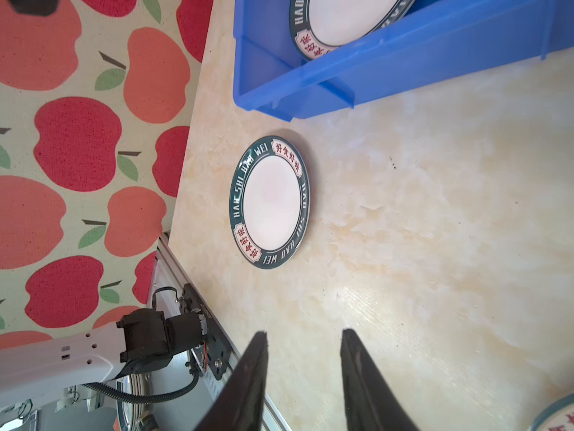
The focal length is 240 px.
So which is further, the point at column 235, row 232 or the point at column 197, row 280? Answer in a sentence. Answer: Between the point at column 235, row 232 and the point at column 197, row 280, the one lying at greater depth is the point at column 197, row 280.
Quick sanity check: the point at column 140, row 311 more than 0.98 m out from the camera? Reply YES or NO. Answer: NO.
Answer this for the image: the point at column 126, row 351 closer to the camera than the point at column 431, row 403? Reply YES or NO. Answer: NO.
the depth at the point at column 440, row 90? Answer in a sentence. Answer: From the lens, the point at column 440, row 90 is about 0.205 m away.
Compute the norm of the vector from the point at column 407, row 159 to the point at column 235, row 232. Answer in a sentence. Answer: The Euclidean distance from the point at column 407, row 159 to the point at column 235, row 232 measures 0.282 m.
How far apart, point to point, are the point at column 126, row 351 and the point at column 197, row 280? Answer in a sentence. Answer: Measured point to point, the point at column 126, row 351 and the point at column 197, row 280 are 0.178 m apart.
